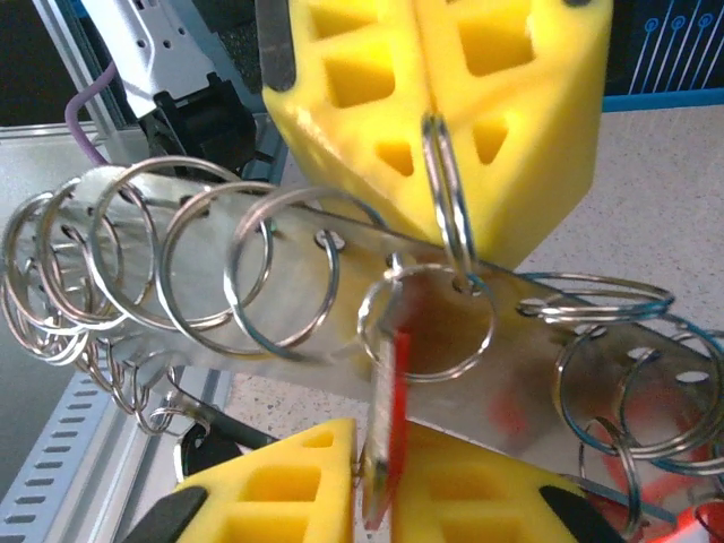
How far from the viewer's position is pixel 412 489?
6.3 cm

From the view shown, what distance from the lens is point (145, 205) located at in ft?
0.275

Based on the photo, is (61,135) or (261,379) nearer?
(261,379)

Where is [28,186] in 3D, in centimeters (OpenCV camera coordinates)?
(-44.6, -12.0, 58.3)

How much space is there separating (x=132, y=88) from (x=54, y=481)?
0.933 feet

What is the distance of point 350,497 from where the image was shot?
2.50 inches

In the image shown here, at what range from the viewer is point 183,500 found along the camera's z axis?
61 millimetres

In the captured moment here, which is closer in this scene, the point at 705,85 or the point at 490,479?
the point at 490,479

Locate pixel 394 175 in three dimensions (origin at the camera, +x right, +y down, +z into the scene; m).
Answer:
(0.004, -0.013, 0.059)

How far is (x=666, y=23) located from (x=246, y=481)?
32.14 inches

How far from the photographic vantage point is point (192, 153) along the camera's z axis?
1.153 ft

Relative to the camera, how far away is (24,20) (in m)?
0.606

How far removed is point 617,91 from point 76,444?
0.817 meters

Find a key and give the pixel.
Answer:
[389,386]

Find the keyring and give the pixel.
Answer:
(283, 327)

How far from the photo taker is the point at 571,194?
72 millimetres

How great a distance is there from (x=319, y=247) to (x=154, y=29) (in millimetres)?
337

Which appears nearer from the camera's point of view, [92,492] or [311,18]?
[311,18]

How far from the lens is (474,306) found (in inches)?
2.71
